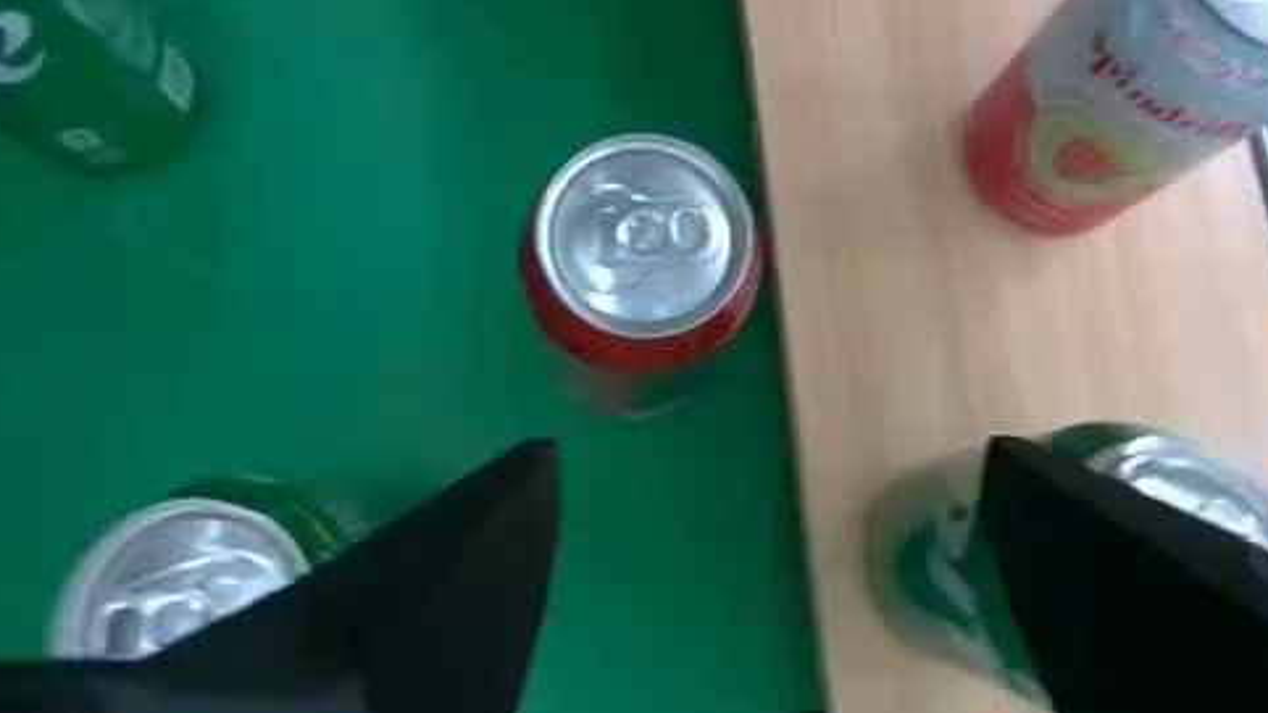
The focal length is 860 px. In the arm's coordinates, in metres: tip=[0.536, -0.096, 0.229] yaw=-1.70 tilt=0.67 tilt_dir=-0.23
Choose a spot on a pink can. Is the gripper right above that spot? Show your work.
Pink can: at (1150, 64)
Where the gripper would land: (690, 561)
Offset right in the picture ≈ 0.105 m
Offset up in the picture ≈ 0.114 m
Picture right, in the arm's axes = (cos(yaw), sin(yaw)) = (cos(-1.70), sin(-1.70)) = (-0.129, -0.992)
Picture up, in the arm's axes = (-sin(yaw), cos(yaw)) = (0.992, -0.129)
Move = offset right × picture right + offset up × picture up = 0.105 × (-0.129, -0.992) + 0.114 × (0.992, -0.129) = (0.100, -0.119) m
Goal = tip + move = (0.536, -0.096) + (0.100, -0.119) = (0.636, -0.215) m
Length of the move = √(0.100² + (-0.119)²) = 0.155 m
Lined up (within 0.02 m)? 0.155 ≥ 0.02, so no
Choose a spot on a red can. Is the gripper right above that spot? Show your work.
Red can: at (640, 264)
Where the gripper would land: (690, 561)
Offset right in the picture ≈ -0.022 m
Offset up in the picture ≈ 0.066 m
Picture right, in the arm's axes = (cos(yaw), sin(yaw)) = (cos(-1.70), sin(-1.70)) = (-0.129, -0.992)
Picture up, in the arm's axes = (-sin(yaw), cos(yaw)) = (0.992, -0.129)
Move = offset right × picture right + offset up × picture up = -0.022 × (-0.129, -0.992) + 0.066 × (0.992, -0.129) = (0.068, 0.013) m
Goal = tip + move = (0.536, -0.096) + (0.068, 0.013) = (0.604, -0.083) m
Length of the move = √(0.068² + 0.013²) = 0.069 m
Lined up (within 0.02 m)? 0.069 ≥ 0.02, so no
